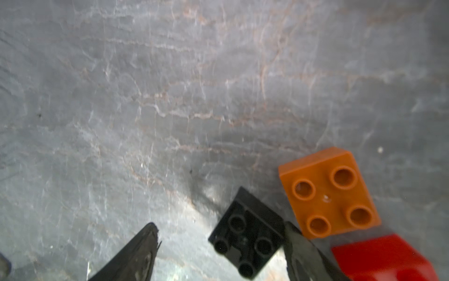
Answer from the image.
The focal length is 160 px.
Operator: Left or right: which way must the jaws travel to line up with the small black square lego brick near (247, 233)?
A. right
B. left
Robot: A
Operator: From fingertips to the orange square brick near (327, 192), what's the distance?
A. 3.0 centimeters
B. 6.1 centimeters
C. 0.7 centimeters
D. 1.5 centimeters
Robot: B
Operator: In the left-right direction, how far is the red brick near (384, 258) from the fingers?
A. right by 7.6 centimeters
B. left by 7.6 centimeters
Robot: A
